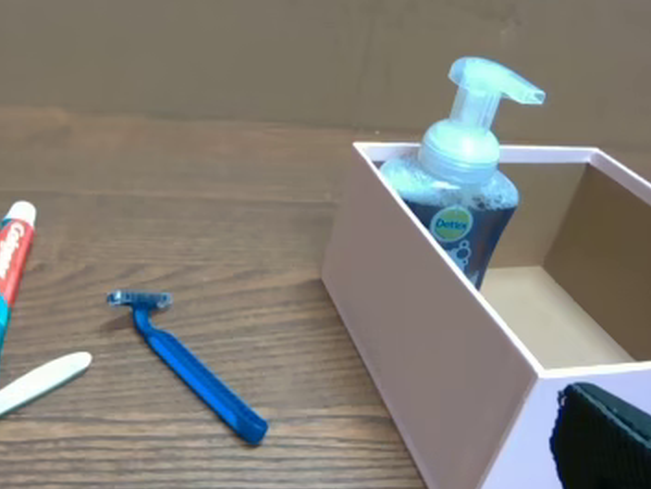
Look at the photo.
If you slide a sheet of paper up over the printed photo from its bottom edge, which of the small blue spray bottle at [450, 182] or the blue razor at [145, 300] gets hidden first?

the blue razor

If the robot shifts sideways to the camera's left, does it go toward or away from the blue razor at [145, 300]?

toward

To stop the blue razor at [145, 300] from being pushed sideways into the small blue spray bottle at [450, 182], which side of the blue razor at [145, 300] should a stopper go on, right or left, as the camera sees it?

right

Moving your eyes downward from the top of the picture, which do you hit first: the small blue spray bottle at [450, 182] or the blue razor at [145, 300]?

the small blue spray bottle

